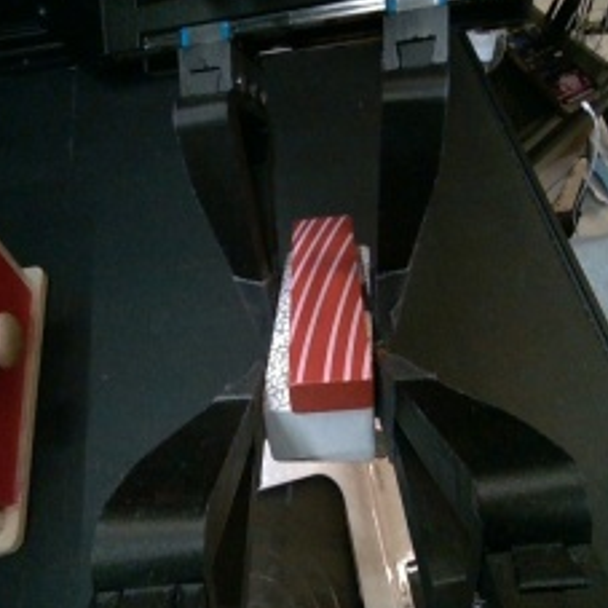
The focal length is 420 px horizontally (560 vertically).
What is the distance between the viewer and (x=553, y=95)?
64.2 centimetres

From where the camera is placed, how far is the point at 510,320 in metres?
0.30

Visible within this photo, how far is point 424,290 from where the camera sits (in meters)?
0.31

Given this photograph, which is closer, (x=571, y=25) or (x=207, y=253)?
(x=207, y=253)

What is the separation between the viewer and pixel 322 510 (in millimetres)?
228

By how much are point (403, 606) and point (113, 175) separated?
0.32 metres

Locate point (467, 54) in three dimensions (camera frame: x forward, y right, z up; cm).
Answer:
(40.5, 15.9, 18.2)

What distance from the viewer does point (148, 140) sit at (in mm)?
364

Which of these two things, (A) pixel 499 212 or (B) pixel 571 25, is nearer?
(A) pixel 499 212

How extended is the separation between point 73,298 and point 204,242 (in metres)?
0.10

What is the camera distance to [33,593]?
0.775 ft

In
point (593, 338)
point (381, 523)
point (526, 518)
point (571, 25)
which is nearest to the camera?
point (526, 518)

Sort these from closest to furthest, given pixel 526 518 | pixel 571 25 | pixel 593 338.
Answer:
1. pixel 526 518
2. pixel 593 338
3. pixel 571 25

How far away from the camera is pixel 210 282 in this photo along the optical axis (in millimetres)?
311

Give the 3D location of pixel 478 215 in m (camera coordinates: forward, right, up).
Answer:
(0.332, 0.139, 0.053)

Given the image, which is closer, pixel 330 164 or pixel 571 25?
pixel 330 164

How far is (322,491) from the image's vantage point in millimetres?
231

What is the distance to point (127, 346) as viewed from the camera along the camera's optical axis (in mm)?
292

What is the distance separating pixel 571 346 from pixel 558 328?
0.042ft

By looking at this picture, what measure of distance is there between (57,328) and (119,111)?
16.4 cm

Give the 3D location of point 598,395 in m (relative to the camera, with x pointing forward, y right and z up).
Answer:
(0.274, 0.198, -0.046)

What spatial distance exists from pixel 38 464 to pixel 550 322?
1.148 feet
